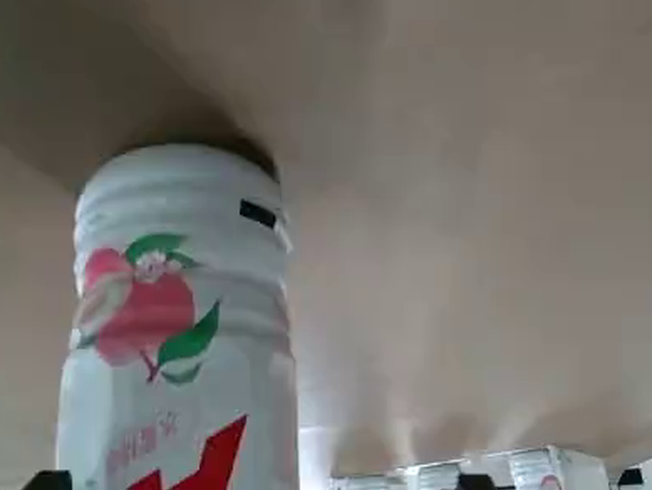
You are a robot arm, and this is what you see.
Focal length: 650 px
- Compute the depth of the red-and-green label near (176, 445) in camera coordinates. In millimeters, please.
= 147
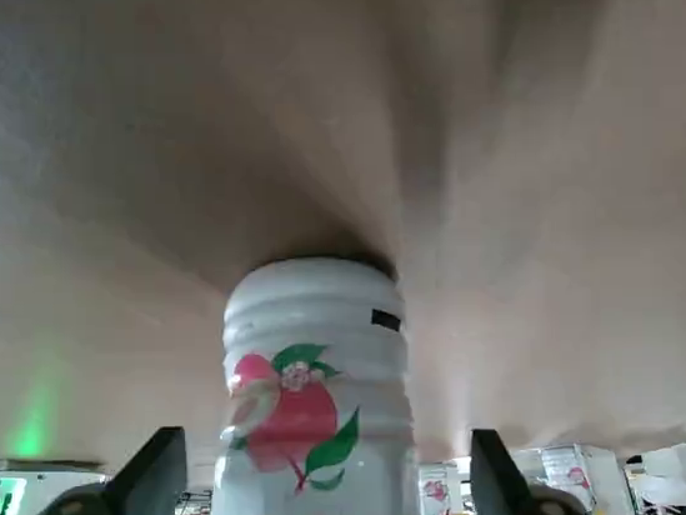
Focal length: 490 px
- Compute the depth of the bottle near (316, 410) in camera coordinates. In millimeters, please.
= 133
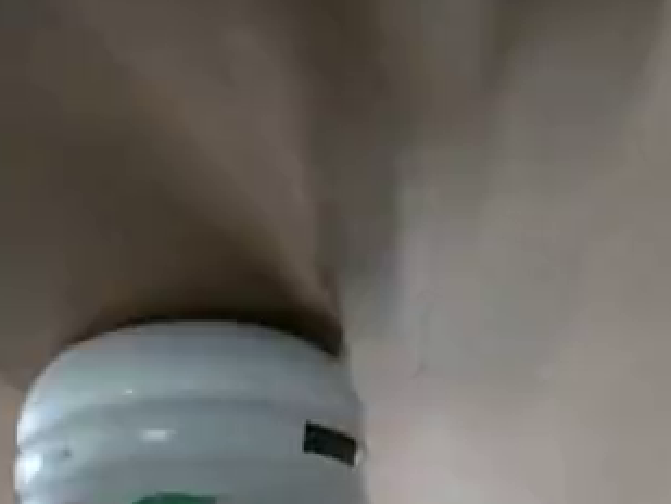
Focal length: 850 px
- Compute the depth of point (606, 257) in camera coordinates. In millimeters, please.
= 137
